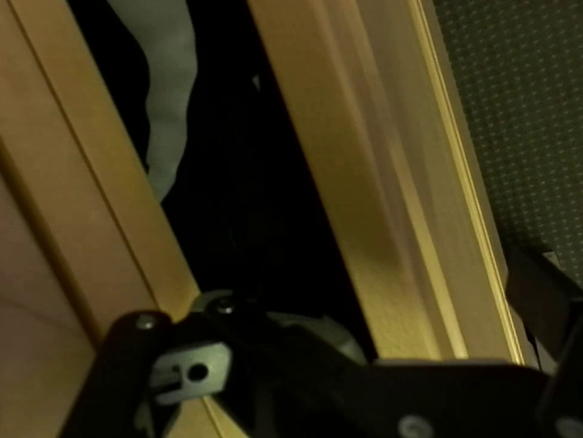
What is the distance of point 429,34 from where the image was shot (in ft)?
1.140

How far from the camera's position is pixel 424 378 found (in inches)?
3.59

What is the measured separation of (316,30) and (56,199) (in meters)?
0.078

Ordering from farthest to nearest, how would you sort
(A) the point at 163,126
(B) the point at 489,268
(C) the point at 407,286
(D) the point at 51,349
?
(B) the point at 489,268
(A) the point at 163,126
(C) the point at 407,286
(D) the point at 51,349

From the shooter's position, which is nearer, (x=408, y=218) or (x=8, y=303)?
(x=8, y=303)

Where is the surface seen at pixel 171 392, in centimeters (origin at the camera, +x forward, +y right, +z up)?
(11.2, -3.0, -4.3)

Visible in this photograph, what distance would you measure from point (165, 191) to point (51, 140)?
0.070 metres

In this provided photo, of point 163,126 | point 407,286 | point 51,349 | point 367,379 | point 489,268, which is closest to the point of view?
point 367,379

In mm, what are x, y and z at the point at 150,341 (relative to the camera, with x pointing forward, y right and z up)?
(101, -31, -27)

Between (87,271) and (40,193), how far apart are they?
0.022 metres

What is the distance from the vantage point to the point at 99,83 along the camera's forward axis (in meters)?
0.132

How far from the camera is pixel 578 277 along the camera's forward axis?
106.9 cm

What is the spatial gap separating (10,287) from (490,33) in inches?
42.89

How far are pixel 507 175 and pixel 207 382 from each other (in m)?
1.092

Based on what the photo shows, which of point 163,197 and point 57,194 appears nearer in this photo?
point 57,194

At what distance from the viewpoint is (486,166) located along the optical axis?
1065mm

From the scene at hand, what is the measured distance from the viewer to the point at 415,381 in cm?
8.9

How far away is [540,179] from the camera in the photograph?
102.8cm

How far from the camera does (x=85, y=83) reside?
128mm

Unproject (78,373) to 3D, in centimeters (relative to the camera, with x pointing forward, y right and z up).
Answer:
(10.7, -5.0, -3.6)

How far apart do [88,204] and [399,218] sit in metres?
0.087

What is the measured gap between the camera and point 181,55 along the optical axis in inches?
6.95

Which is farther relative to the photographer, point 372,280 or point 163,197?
point 163,197
